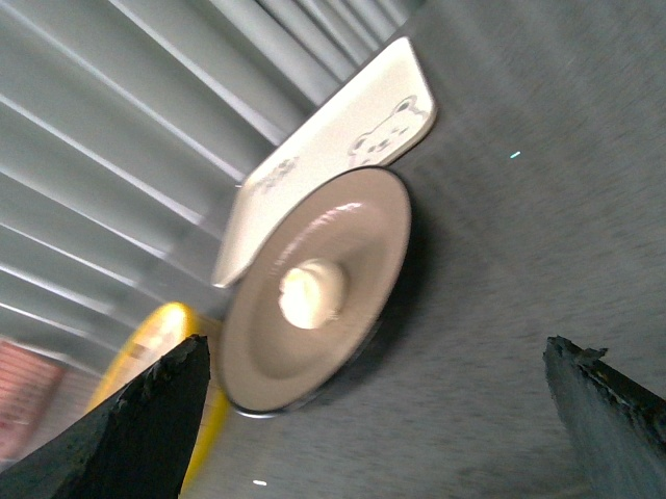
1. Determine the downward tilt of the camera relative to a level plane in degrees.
approx. 29 deg
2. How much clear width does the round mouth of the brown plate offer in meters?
approx. 0.199 m
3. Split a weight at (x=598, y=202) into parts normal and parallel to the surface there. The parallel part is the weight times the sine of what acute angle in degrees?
approx. 0 deg
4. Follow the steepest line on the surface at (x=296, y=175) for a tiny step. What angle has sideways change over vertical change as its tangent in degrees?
approx. 89 deg
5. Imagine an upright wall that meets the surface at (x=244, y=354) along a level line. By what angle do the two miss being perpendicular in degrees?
approx. 26 deg
